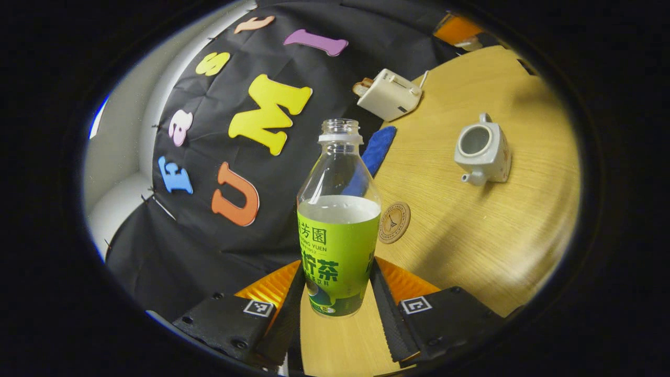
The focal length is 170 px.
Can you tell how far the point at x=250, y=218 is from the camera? about 67.9 cm
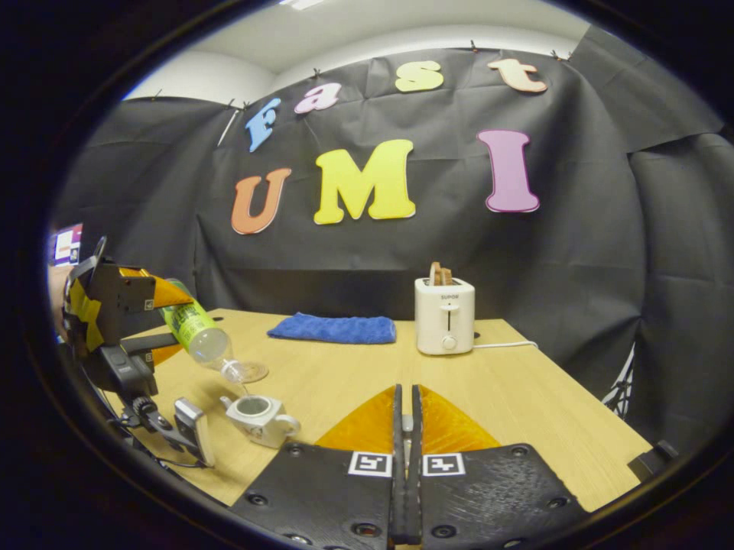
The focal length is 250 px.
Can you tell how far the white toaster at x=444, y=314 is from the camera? about 47.2 cm
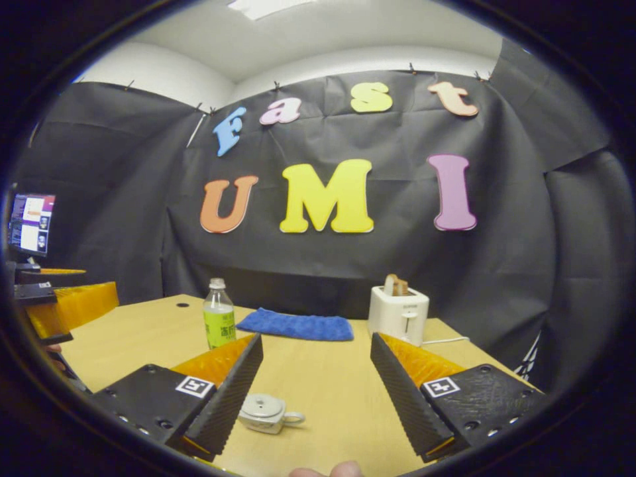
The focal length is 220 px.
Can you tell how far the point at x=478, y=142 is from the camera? about 55.1 cm
